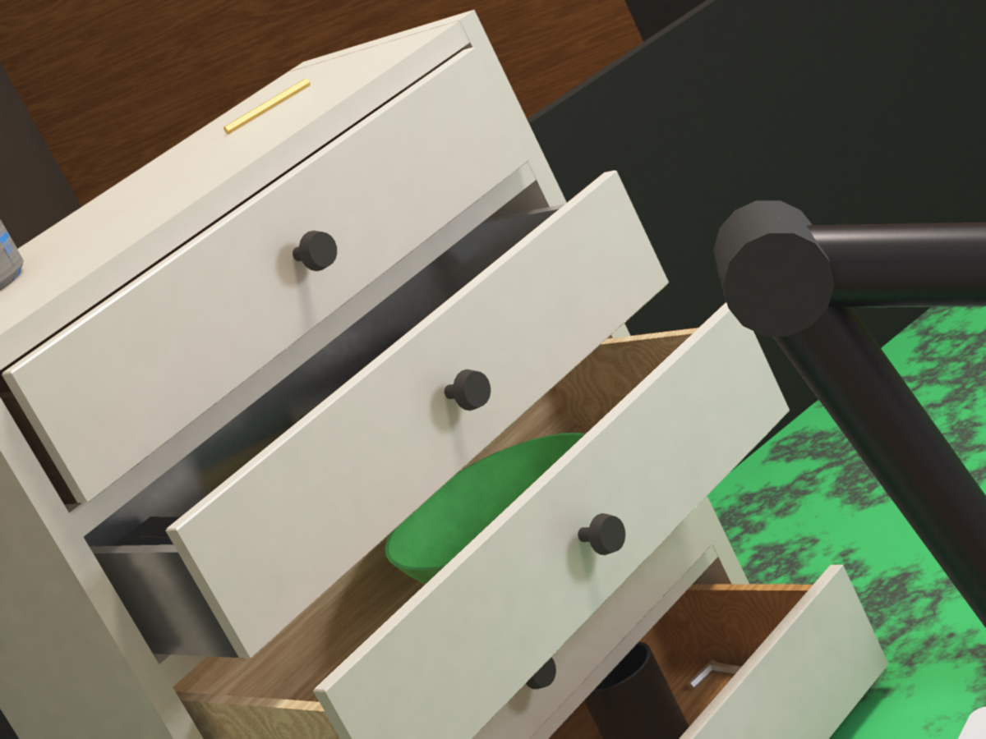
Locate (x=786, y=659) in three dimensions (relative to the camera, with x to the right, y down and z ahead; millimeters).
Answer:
(218, 216, 1528)

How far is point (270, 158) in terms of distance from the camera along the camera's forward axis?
1.407 m

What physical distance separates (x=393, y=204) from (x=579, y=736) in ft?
1.608

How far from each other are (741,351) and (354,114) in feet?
1.073

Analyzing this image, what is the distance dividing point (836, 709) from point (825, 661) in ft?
0.128

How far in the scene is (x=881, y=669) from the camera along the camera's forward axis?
1603 mm

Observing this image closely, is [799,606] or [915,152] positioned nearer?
[799,606]

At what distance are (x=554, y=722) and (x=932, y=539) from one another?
57.8 centimetres

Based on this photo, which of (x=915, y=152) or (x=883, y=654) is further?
(x=915, y=152)

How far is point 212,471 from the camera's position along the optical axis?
1.505 m

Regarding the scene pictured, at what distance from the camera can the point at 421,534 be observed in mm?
1529

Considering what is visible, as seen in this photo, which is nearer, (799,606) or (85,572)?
(85,572)

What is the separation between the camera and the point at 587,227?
4.855 ft

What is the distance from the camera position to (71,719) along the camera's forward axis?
140.5cm

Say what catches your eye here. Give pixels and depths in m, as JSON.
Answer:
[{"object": "mug", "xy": [636, 700], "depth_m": 1.587}]

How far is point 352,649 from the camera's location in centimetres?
149.5

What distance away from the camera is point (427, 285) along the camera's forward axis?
1658mm

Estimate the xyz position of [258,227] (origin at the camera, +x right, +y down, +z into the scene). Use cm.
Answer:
(-15.7, -9.6, 138.1)
